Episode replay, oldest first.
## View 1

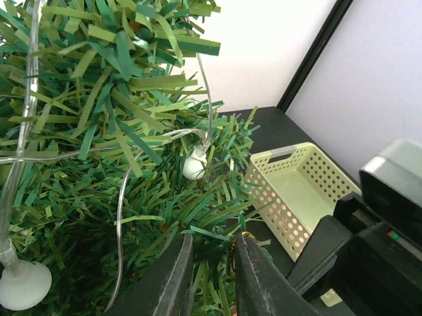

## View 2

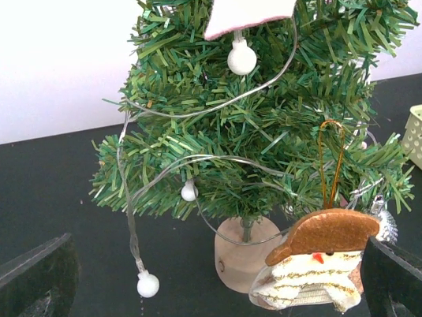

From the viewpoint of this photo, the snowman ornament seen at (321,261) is 172 mm away.
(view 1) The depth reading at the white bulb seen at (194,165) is 150 mm.
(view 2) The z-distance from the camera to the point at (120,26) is 536 mm.
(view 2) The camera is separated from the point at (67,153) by 574 mm.
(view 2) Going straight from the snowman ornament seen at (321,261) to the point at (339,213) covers 41 mm.
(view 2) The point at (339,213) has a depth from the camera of 146 mm.
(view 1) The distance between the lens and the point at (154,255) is 134 mm.
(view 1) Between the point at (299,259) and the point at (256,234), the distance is 372 mm.
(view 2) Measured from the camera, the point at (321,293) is 200 mm away.
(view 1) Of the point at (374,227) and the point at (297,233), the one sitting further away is the point at (297,233).
